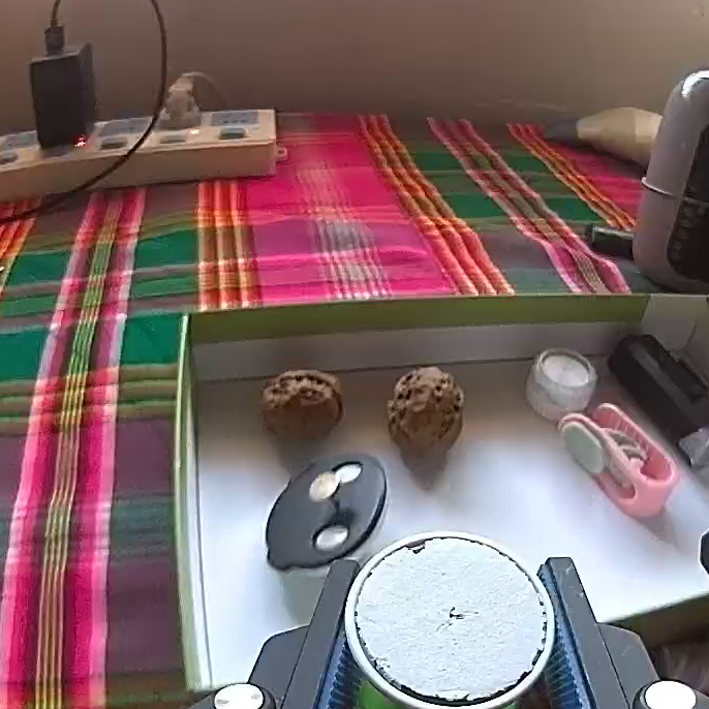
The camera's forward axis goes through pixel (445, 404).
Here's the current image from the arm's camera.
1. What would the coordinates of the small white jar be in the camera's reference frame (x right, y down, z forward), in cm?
[4.5, -1.4, 25.1]
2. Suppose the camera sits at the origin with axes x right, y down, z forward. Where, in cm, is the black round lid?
[-3.6, 2.8, 18.5]
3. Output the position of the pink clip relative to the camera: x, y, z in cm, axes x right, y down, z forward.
[6.2, 1.6, 22.4]
